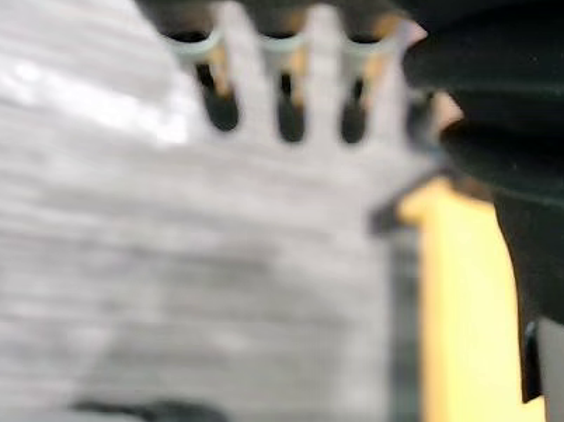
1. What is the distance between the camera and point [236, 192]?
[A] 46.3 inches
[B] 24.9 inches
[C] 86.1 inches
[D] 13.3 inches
B
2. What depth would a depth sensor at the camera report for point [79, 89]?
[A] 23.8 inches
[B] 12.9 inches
A
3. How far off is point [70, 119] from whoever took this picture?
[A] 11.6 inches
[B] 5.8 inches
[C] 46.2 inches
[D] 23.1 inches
D
